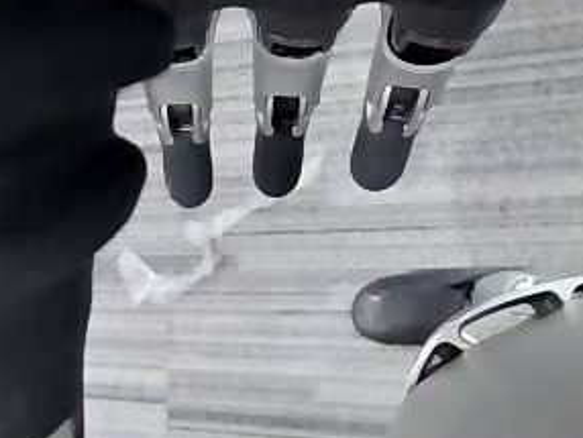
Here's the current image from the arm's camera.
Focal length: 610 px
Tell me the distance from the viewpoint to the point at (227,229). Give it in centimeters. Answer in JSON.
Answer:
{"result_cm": 63.3}
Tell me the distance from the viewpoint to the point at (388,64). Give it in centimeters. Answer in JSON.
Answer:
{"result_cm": 14.3}
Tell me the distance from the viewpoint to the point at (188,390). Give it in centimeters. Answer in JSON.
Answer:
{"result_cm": 62.4}
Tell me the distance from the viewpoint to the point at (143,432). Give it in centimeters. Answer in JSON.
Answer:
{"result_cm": 63.4}
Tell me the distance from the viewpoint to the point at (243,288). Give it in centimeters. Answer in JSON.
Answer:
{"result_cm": 61.9}
